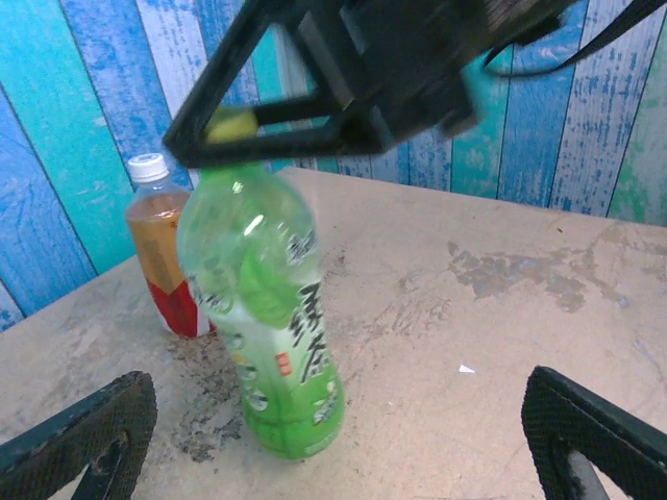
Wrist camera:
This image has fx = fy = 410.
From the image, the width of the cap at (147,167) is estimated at 3 centimetres.
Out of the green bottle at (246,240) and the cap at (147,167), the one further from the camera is the cap.
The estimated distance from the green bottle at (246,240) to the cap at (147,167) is 22 centimetres.
